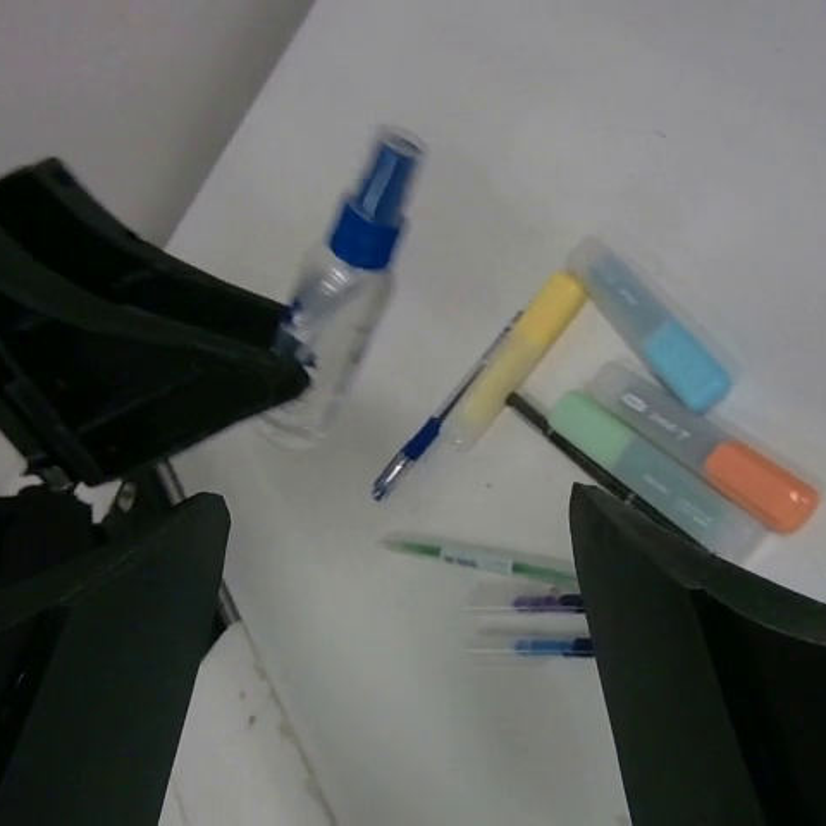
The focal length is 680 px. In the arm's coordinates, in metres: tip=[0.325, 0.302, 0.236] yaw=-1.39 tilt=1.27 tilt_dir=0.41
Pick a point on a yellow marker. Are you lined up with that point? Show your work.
Yellow marker: pixel (561, 296)
Spot straight below the gripper: (688, 575)
Error right in the image ~ -0.042 m
Error up in the image ~ 0.149 m
Image right, in the arm's axes = (cos(yaw), sin(yaw)) = (cos(-1.39), sin(-1.39)) = (0.180, -0.984)
Image up, in the arm's axes = (-sin(yaw), cos(yaw)) = (0.984, 0.180)
Move = error right * image right + error up * image up = -0.042 * (0.180, -0.984) + 0.149 * (0.984, 0.180) = (0.139, 0.068) m
Goal = tip + move = (0.325, 0.302) + (0.139, 0.068) = (0.464, 0.370) m
Distance to move = sqrt(0.139**2 + 0.068**2) = 0.155 m
Lined up (within 0.02 m)? 0.155 >= 0.02, so no
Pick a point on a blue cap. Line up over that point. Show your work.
Blue cap: pixel (367, 233)
Spot straight below the gripper: (688, 575)
Error right in the image ~ -0.027 m
Error up in the image ~ 0.091 m
Image right, in the arm's axes = (cos(yaw), sin(yaw)) = (cos(-1.39), sin(-1.39)) = (0.180, -0.984)
Image up, in the arm's axes = (-sin(yaw), cos(yaw)) = (0.984, 0.180)
Move = error right * image right + error up * image up = -0.027 * (0.180, -0.984) + 0.091 * (0.984, 0.180) = (0.085, 0.043) m
Goal = tip + move = (0.325, 0.302) + (0.085, 0.043) = (0.410, 0.345) m
Distance to move = sqrt(0.085**2 + 0.043**2) = 0.095 m
Lined up before the move (within 0.02 m)? 0.095 >= 0.02, so no
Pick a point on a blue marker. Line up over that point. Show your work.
Blue marker: pixel (649, 327)
Spot straight below the gripper: (688, 575)
Error right in the image ~ 0.003 m
Error up in the image ~ 0.117 m
Image right, in the arm's axes = (cos(yaw), sin(yaw)) = (cos(-1.39), sin(-1.39)) = (0.180, -0.984)
Image up, in the arm's axes = (-sin(yaw), cos(yaw)) = (0.984, 0.180)
Move = error right * image right + error up * image up = 0.003 * (0.180, -0.984) + 0.117 * (0.984, 0.180) = (0.116, 0.018) m
Goal = tip + move = (0.325, 0.302) + (0.116, 0.018) = (0.441, 0.320) m
Distance to move = sqrt(0.116**2 + 0.018**2) = 0.117 m
Lined up before the move (within 0.02 m)? 0.117 >= 0.02, so no
